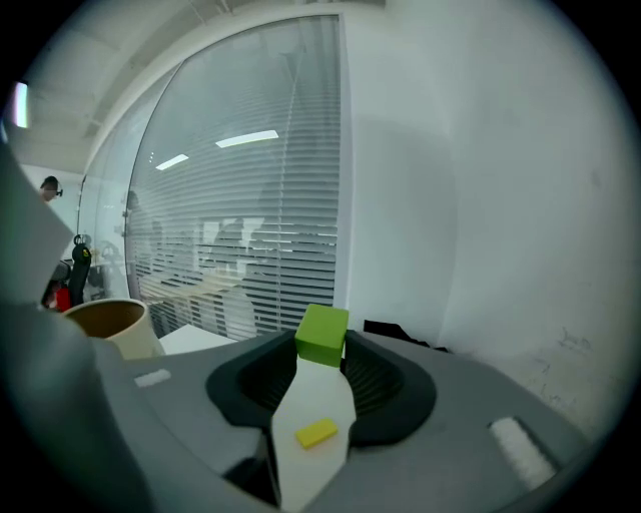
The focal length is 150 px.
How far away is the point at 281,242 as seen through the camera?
41.6cm

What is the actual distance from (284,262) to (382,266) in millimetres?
255

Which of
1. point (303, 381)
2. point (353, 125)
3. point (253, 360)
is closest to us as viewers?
point (253, 360)

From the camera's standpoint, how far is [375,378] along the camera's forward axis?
2.69 inches

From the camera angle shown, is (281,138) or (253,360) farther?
(281,138)

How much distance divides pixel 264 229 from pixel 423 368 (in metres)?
0.44

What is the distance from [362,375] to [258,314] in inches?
16.38

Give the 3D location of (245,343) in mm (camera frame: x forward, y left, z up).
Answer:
(78, 44, -52)

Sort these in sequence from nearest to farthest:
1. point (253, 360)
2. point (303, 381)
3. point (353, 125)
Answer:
point (253, 360) → point (303, 381) → point (353, 125)

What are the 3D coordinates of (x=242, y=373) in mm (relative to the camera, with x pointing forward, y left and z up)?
(53, 34, -51)

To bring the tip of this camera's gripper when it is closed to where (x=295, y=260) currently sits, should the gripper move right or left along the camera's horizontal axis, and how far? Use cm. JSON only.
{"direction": "left", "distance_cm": 6.1}

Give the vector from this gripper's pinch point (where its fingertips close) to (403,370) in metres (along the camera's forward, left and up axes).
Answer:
(-0.056, -0.042, 0.005)

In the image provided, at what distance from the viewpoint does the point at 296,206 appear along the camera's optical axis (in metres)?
0.41

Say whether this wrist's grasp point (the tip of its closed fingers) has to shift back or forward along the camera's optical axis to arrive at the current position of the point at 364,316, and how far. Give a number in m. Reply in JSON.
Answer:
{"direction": "forward", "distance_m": 0.232}

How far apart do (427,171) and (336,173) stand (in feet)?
0.78

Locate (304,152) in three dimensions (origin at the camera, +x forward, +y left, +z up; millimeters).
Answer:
(407, 47, 315)

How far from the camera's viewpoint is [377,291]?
0.33 metres

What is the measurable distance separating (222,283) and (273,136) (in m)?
0.50

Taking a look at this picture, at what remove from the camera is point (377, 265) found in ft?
1.09

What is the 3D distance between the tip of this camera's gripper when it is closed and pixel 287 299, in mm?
326

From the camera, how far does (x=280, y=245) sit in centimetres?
41.7

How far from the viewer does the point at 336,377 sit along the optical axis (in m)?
0.29

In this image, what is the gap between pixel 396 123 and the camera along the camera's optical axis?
30.2cm

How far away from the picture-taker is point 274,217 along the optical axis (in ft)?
1.38

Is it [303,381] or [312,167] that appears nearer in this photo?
[303,381]

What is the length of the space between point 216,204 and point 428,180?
2.004 ft
